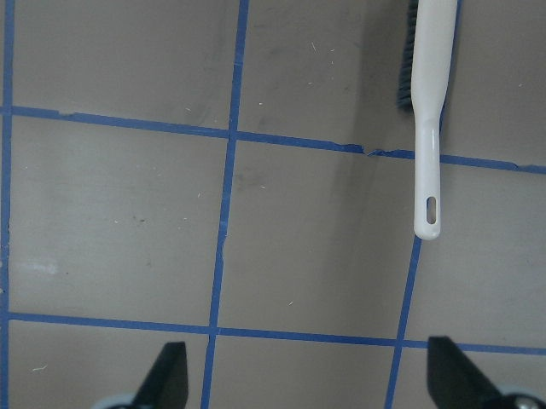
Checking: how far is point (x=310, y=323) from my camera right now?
I'd estimate 19.5in.
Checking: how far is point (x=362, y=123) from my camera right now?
I'd estimate 18.0in.
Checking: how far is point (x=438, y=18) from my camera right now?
I'd estimate 15.4in.
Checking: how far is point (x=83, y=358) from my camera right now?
I'd estimate 18.9in.
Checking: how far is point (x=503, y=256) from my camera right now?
I'd estimate 19.6in.
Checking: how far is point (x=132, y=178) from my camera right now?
I'd estimate 17.7in.
